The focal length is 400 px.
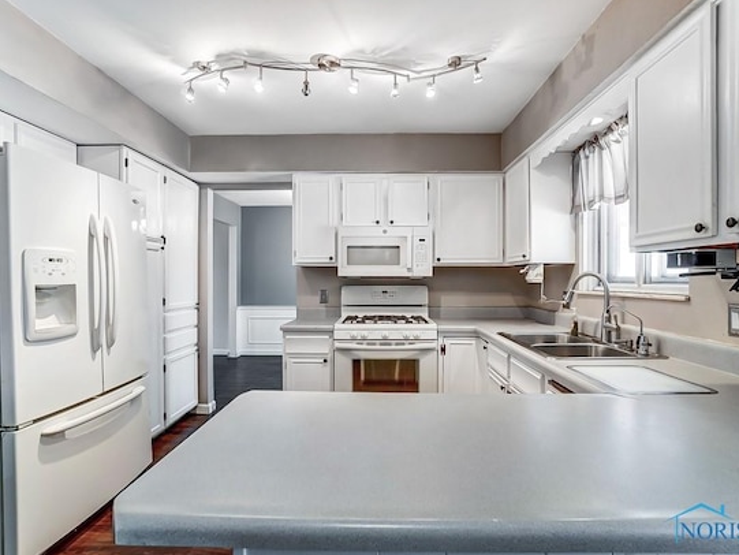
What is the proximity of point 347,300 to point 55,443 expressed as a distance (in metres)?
2.24

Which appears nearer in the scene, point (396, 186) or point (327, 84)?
point (327, 84)

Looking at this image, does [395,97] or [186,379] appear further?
[186,379]

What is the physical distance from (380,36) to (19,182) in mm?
1720

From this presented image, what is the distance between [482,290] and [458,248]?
0.54 metres

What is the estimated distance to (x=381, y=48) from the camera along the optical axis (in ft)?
6.96

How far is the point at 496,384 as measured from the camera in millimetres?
2563

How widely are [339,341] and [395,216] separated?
3.74 ft

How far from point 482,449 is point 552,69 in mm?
2321

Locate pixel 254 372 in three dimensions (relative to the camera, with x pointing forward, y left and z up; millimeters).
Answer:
(5359, 1511, -1258)

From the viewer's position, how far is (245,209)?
21.8 ft

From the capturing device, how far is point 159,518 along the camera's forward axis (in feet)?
1.93

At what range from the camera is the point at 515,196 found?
306 cm

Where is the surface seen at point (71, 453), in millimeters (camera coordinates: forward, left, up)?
(1898, 1373, -812)

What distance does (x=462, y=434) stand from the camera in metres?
0.85

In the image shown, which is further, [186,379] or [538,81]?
[186,379]

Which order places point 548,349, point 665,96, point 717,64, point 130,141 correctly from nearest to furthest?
point 717,64
point 665,96
point 548,349
point 130,141

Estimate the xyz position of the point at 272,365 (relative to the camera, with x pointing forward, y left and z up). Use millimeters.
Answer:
(5718, 1364, -1248)

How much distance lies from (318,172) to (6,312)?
90.3 inches

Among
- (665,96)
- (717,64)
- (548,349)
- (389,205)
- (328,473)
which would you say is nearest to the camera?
(328,473)

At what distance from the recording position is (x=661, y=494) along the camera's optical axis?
60 centimetres

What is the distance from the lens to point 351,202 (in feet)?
11.1

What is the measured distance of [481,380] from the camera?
2930mm
